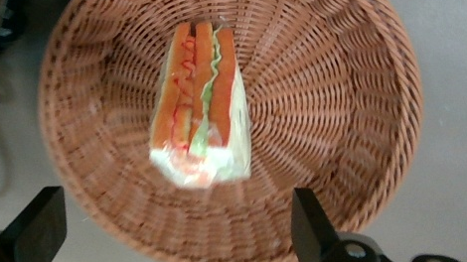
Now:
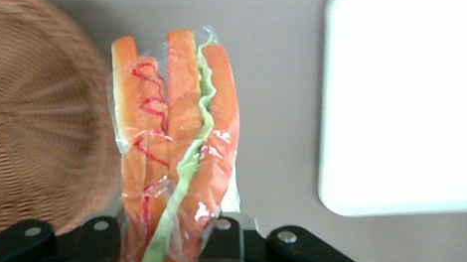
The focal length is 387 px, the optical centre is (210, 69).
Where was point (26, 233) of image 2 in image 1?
on the gripper
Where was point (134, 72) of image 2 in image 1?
moved
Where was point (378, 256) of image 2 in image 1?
out of view
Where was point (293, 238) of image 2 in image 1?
on the gripper
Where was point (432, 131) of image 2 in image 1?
out of view
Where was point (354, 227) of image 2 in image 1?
out of view
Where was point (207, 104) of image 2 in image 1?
moved
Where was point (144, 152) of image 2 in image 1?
moved
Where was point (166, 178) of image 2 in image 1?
moved
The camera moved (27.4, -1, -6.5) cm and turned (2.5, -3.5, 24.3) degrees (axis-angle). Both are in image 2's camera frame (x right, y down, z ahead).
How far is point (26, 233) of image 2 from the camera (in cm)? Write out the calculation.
Match in image 1: it moves with the camera, so can't triangulate
Depth by eye ≈ 10.9 cm
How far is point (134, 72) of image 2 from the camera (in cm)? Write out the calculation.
Match in image 1: it moved, so can't triangulate
Depth by eye ≈ 14.8 cm
